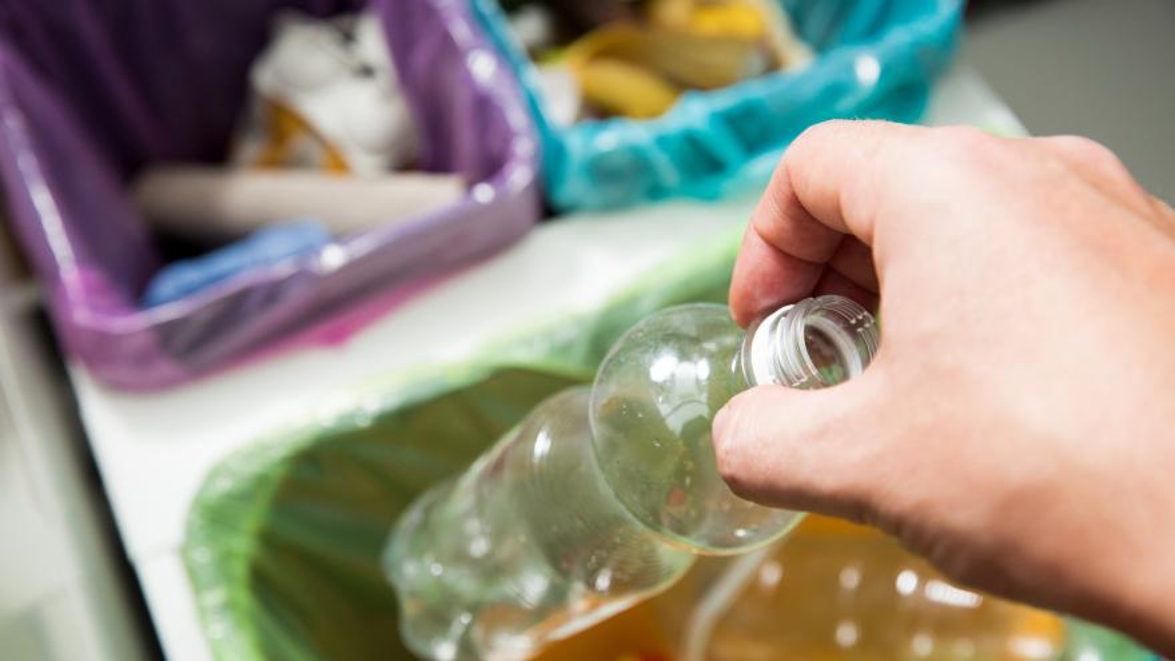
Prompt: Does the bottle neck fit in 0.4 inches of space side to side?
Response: no

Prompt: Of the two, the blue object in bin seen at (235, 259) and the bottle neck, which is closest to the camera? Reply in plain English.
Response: From the camera's viewpoint, the closer of the blue object in bin seen at (235, 259) and the bottle neck is the bottle neck.

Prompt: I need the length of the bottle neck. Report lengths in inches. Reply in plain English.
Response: Physically, the bottle neck is about 1.6 inches in length.

